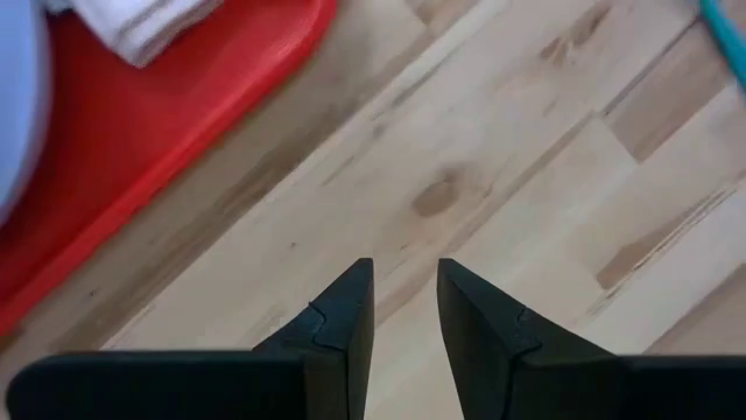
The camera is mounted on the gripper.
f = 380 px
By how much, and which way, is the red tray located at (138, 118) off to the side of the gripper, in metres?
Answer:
0.141 metres to the left
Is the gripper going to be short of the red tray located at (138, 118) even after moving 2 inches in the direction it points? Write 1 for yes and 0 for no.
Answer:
1
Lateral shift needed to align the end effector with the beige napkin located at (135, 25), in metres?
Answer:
0.132 metres to the left
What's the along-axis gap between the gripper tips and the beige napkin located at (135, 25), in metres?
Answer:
~0.113 metres
